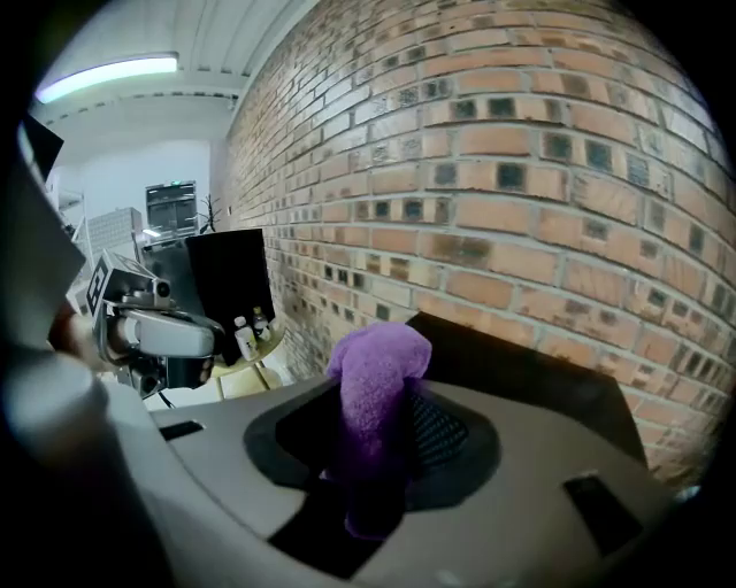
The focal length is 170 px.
- Okay, the purple cloth seen at column 376, row 369 versus pixel column 290, row 213: which one's closer to the camera?
- the purple cloth seen at column 376, row 369
- Camera distance of pixel column 477, row 234?
- 0.250 meters
- What's the camera depth reading for pixel column 262, row 329?
- 0.652 meters
- What distance is pixel column 442, row 263 from the camera at?
- 0.305 meters
- Which one's nearer, pixel column 420, row 153 or pixel column 309, row 190?
- pixel column 420, row 153
- How far does the camera sit from pixel column 511, row 225?
- 0.212 meters
- What's the as-the-crow-flies distance from pixel column 477, row 234 to the purple cloth seen at column 376, row 369?
- 0.272 meters
